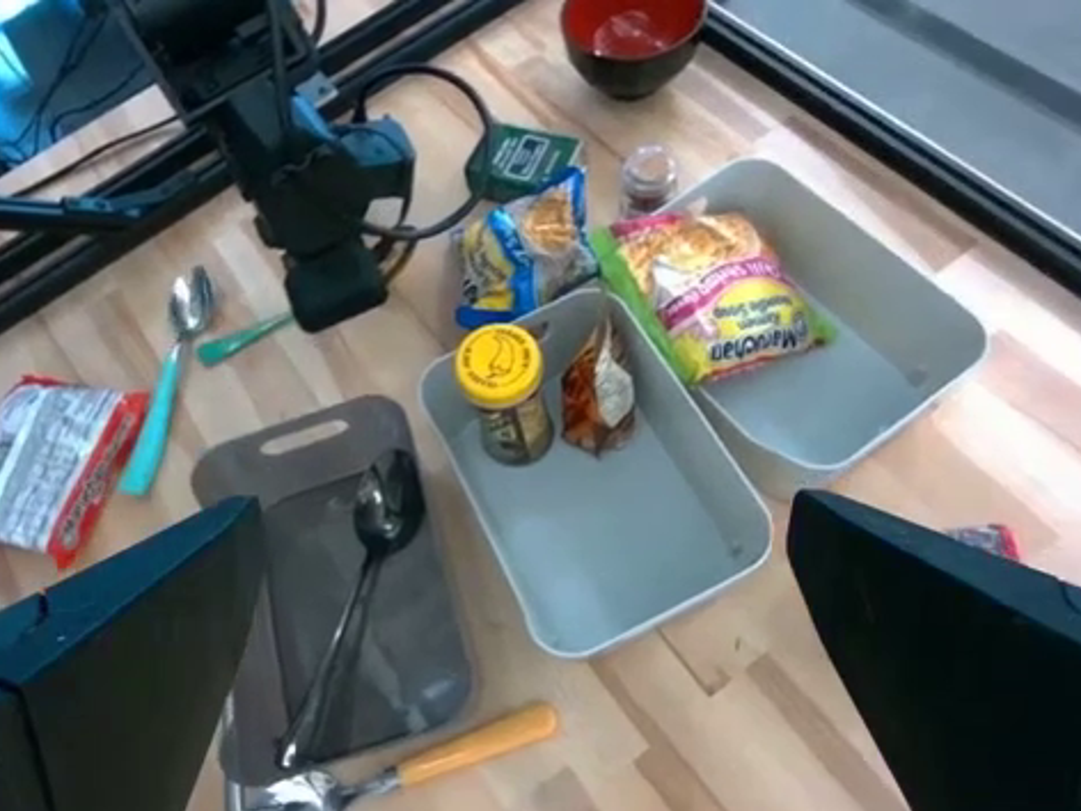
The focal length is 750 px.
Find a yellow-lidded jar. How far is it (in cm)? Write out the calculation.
Location: (495, 363)
Endpoints: (469, 400), (539, 389)
Size in the image = sqrt((539 - 469)^2 + (400 - 389)^2) = 71 px
Real size ≈ 3.9 cm
Distance = focal length * real size / size in the image = 750 * 3.9 / 71 = 41.2 cm
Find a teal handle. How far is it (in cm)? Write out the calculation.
Location: (140, 473)
Endpoints: (132, 494), (178, 369)
Size in the image = sqrt((178 - 132)^2 + (494 - 369)^2) = 133 px
Real size ≈ 10.4 cm
Distance = focal length * real size / size in the image = 750 * 10.4 / 133 = 58.6 cm
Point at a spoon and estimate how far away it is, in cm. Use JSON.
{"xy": [191, 301], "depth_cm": 61.3}
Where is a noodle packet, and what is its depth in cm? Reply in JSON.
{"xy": [521, 250], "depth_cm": 50.4}
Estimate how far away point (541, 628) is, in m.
0.444
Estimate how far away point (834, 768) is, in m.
0.399
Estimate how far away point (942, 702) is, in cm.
7.9
